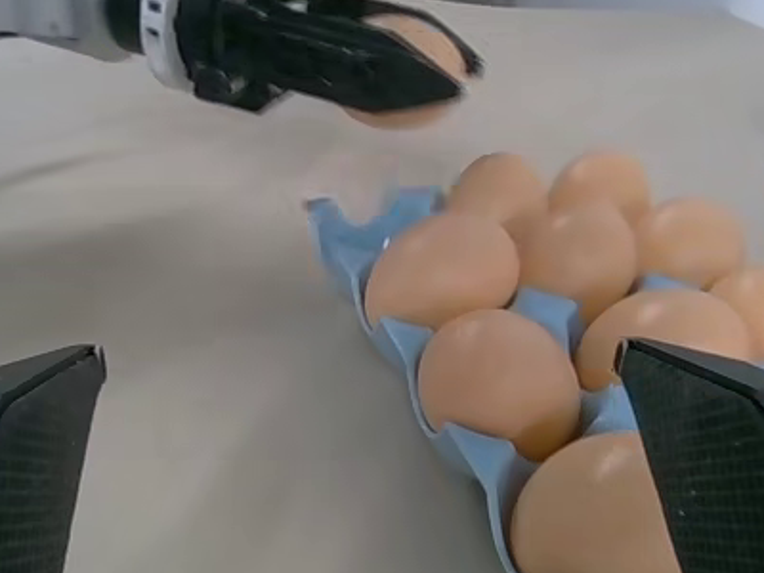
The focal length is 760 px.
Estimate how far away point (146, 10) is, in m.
0.267
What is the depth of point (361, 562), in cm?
20.3
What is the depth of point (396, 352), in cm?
23.7
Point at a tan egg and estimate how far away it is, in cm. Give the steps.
Pixel: (497, 375)
Edge pixels: (422, 354), (580, 405)
Apparent size = √((580 − 422)² + (405 − 354)²) = 166 px
Physical size ≈ 4.6 cm
Depth = focal length × physical size / apparent size = 760 × 4.6 / 166 = 21.1 cm
